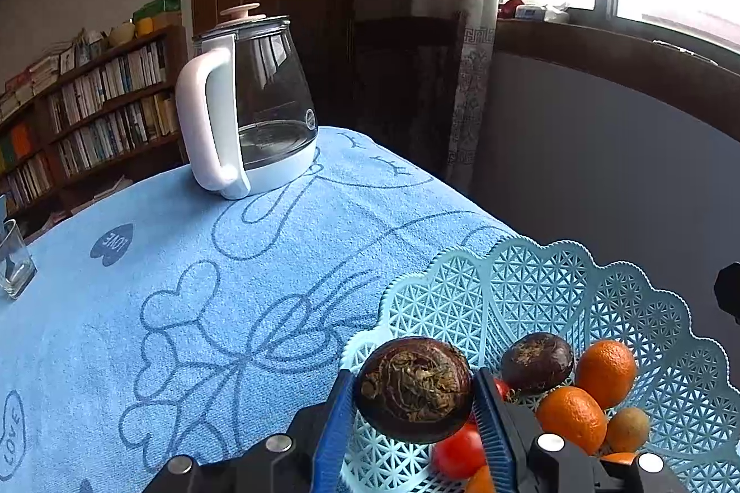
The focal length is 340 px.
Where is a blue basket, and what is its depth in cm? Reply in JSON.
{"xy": [692, 368], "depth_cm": 15.3}
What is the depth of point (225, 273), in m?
0.240
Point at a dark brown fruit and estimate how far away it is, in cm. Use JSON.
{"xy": [414, 389], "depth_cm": 10.9}
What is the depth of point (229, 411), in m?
0.165
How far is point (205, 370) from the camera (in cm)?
18.1
